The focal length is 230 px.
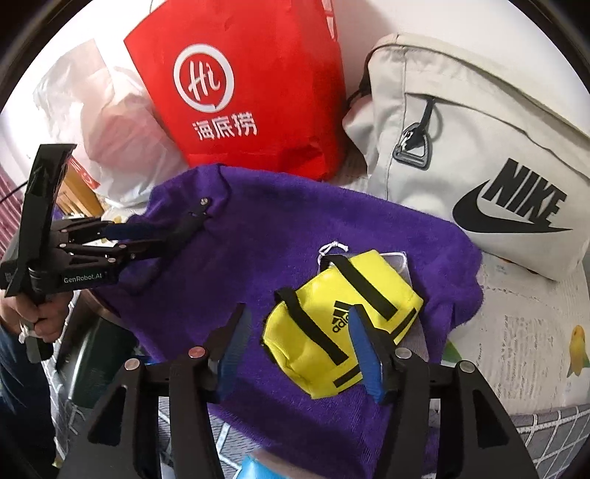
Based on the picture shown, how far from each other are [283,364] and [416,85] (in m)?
0.23

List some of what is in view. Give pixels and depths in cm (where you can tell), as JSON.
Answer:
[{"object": "strap", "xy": [192, 217], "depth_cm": 26.5}, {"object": "yellow pouch", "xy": [325, 317], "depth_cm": 15.0}, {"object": "white cord", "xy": [403, 256]}]

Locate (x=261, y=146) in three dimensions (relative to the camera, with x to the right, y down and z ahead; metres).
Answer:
(-0.042, -0.114, 0.227)

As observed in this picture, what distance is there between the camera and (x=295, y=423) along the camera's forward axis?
125 mm

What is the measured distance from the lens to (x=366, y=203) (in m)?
0.19

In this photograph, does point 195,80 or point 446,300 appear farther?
point 195,80

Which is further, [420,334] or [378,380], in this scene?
[420,334]

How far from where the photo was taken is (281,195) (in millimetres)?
238

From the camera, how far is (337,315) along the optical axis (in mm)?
150

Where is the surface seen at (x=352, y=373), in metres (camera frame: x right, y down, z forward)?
(0.032, 0.075, 0.122)

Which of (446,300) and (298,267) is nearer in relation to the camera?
(446,300)

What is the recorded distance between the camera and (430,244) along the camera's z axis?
166 millimetres

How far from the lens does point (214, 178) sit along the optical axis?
0.27 m

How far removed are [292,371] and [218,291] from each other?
4.42 inches

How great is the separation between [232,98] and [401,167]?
0.572 ft

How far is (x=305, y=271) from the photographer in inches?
7.75

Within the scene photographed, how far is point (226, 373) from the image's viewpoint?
0.07m

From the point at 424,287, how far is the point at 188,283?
217 mm
